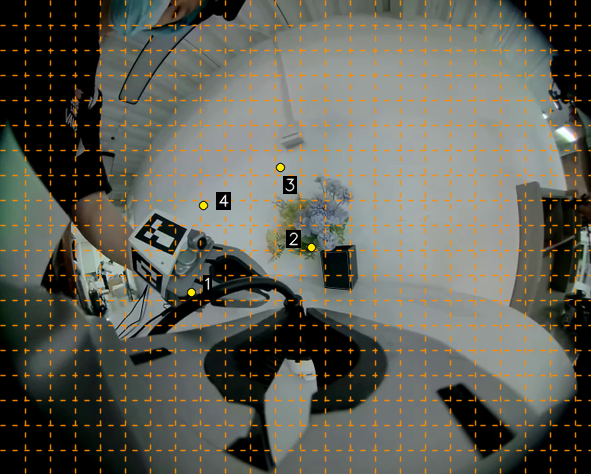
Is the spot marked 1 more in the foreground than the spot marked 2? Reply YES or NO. YES
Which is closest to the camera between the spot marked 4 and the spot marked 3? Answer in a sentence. The nearer one is the spot marked 3.
